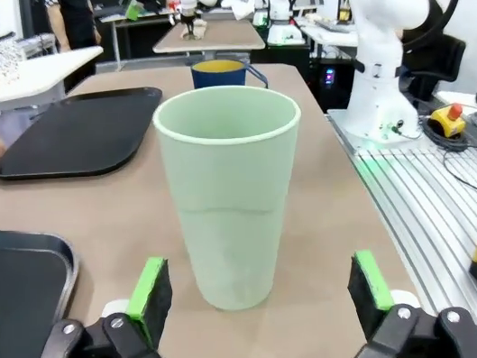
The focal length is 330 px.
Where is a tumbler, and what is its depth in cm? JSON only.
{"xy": [228, 193], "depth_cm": 17.7}
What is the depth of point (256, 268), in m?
0.225
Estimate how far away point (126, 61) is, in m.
4.186
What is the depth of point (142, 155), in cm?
45.9
